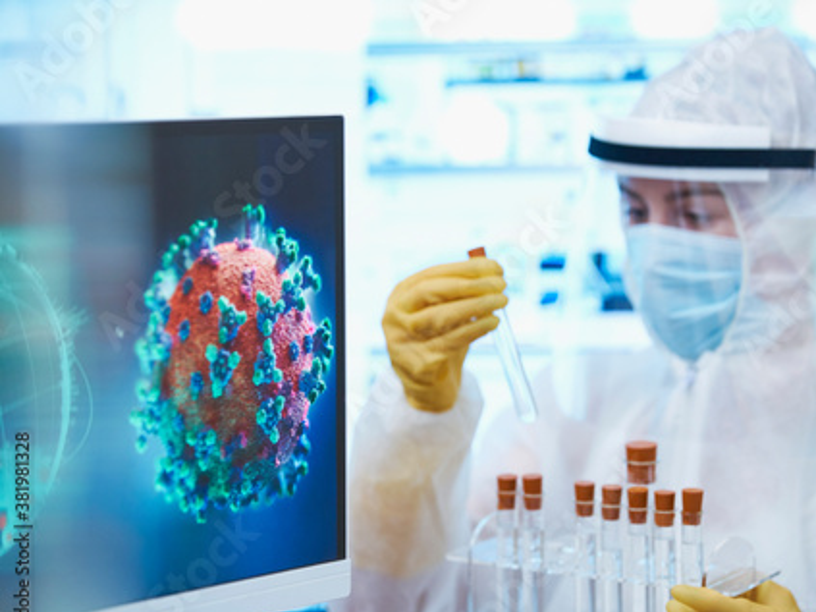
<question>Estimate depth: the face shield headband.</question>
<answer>4.1 ft</answer>
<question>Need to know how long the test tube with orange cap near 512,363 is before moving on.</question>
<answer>0.5 ft</answer>
